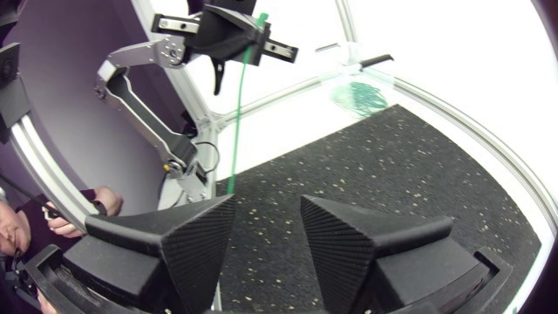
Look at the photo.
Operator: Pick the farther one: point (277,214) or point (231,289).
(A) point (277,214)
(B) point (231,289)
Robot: (A)
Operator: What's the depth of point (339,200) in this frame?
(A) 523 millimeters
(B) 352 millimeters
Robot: (B)
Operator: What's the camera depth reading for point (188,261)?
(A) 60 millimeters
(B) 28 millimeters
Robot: (A)
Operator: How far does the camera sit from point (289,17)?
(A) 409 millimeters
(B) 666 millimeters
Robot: (B)
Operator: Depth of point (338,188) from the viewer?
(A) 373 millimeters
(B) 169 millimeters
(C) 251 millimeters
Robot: (A)
